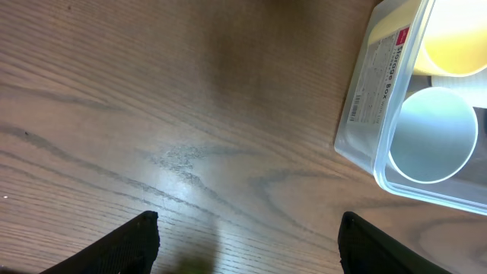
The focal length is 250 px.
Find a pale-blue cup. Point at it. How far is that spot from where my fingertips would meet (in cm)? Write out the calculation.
Where the fingertips would meet: pixel (243, 225), depth ~ 9.5 cm
Pale-blue cup: pixel (433, 132), depth ~ 22.1 cm
Ahead = object depth - fingertip depth = 22.1 - 9.5 = 12.6 cm
Right of the fingertips ~ 17.1 cm
Down from the fingertips ~ -3.8 cm
Distance = sqrt(ahead**2 + right**2 + down**2) = sqrt(12.6**2 + 17.1**2 + (-3.8)**2) = 21.6 cm
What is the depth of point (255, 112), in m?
0.262
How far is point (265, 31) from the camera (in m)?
0.251
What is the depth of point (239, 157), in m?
0.267
